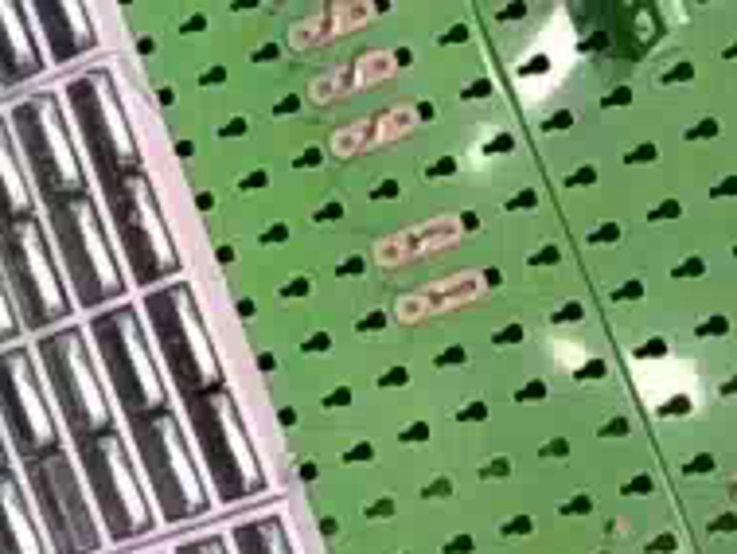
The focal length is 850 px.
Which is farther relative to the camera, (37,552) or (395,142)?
(395,142)

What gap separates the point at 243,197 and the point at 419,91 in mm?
171

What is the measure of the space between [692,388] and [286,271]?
338mm

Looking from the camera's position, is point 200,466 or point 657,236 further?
point 657,236

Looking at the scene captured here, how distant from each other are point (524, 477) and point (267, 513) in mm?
252

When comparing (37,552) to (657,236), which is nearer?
(37,552)

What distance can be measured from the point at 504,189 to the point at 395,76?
131mm

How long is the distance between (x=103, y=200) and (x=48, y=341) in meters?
0.106

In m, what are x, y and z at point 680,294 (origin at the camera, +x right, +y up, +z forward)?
(0.243, -0.016, 0.734)

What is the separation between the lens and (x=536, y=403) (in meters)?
0.725

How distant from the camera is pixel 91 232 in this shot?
0.564 meters

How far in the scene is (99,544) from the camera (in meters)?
0.552

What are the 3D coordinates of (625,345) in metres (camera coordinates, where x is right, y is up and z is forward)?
(0.202, -0.056, 0.731)

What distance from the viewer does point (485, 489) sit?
0.720 metres

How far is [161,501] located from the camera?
557mm

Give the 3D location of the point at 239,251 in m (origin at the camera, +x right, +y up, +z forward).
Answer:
(-0.113, 0.022, 0.725)

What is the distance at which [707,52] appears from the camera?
0.745 meters

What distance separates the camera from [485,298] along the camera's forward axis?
28.70 inches

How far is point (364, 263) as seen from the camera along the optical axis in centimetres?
72.8

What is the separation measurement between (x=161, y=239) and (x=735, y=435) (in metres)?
0.480

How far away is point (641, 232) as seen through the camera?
2.414 feet
